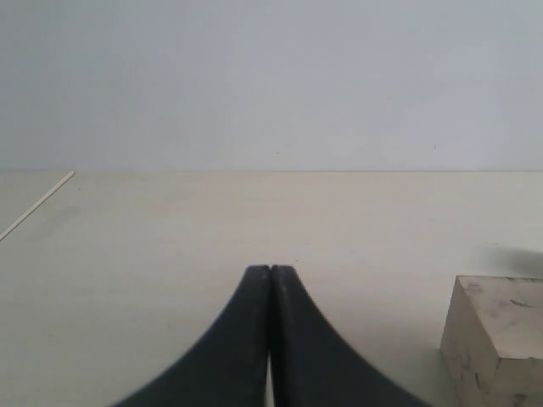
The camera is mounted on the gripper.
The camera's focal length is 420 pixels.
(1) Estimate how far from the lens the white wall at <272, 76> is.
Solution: ~62.7 cm
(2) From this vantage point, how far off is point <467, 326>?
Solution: ~29.1 cm
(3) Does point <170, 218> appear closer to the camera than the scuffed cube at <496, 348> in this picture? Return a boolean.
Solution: False
